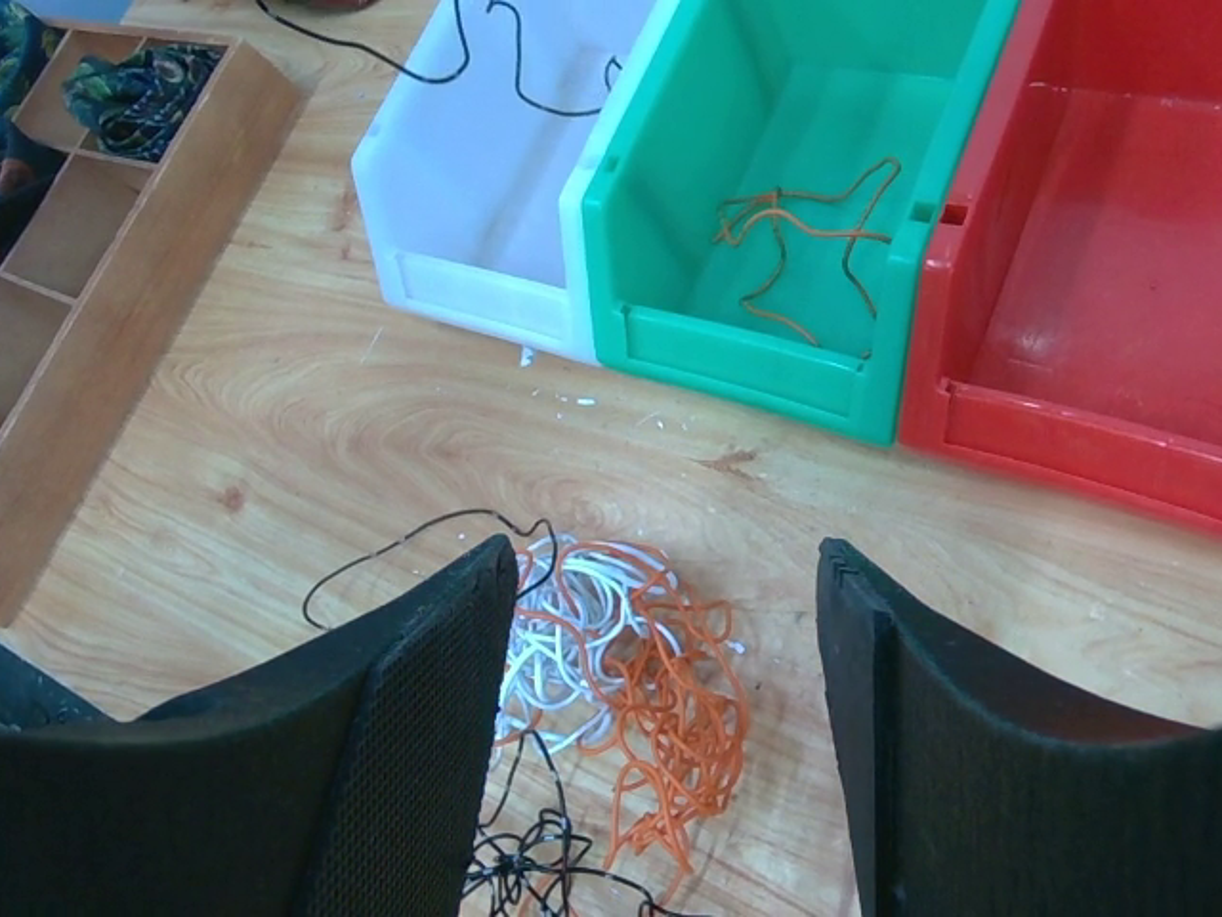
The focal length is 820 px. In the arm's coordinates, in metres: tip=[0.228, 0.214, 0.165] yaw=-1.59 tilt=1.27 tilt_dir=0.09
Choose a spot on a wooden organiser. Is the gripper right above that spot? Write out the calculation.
Wooden organiser: at (2, 472)
Where the gripper would land: (834, 670)
Gap right in the picture ≈ -0.411 m
Gap up in the picture ≈ 0.109 m
Picture right, in the arm's axes = (cos(yaw), sin(yaw)) = (cos(-1.59), sin(-1.59)) = (-0.019, -1.000)
Picture up, in the arm's axes = (-sin(yaw), cos(yaw)) = (1.000, -0.019)
Move = gap right · picture right + gap up · picture up = -0.411 · (-0.019, -1.000) + 0.109 · (1.000, -0.019) = (0.117, 0.409) m
New position = tip + move = (0.228, 0.214) + (0.117, 0.409) = (0.345, 0.623) m
Distance to move = √(0.117² + 0.409²) = 0.425 m
Lined up (within 0.02 m)? 0.425 ≥ 0.02, so no
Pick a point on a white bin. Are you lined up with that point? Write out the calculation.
White bin: at (468, 157)
Where the gripper would land: (834, 670)
Gap right in the picture ≈ -0.147 m
Gap up in the picture ≈ 0.232 m
Picture right, in the arm's axes = (cos(yaw), sin(yaw)) = (cos(-1.59), sin(-1.59)) = (-0.019, -1.000)
Picture up, in the arm's axes = (-sin(yaw), cos(yaw)) = (1.000, -0.019)
Move = gap right · picture right + gap up · picture up = -0.147 · (-0.019, -1.000) + 0.232 · (1.000, -0.019) = (0.235, 0.143) m
New position = tip + move = (0.228, 0.214) + (0.235, 0.143) = (0.463, 0.357) m
Distance to move = √(0.235² + 0.143²) = 0.275 m
Lined up (within 0.02 m)? 0.275 ≥ 0.02, so no
